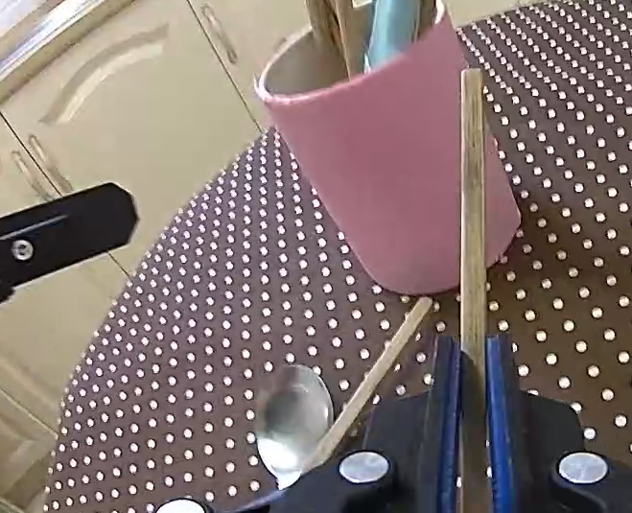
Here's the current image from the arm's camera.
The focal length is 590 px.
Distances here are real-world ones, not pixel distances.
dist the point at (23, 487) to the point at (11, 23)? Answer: distance from the point at (23, 487) to the point at (11, 23) is roughly 119.3cm
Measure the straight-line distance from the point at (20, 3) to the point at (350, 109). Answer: The estimated distance from the point at (350, 109) to the point at (20, 3) is 156.0cm.
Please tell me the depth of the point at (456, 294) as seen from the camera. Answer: From the lens, the point at (456, 294) is about 25.4cm away.
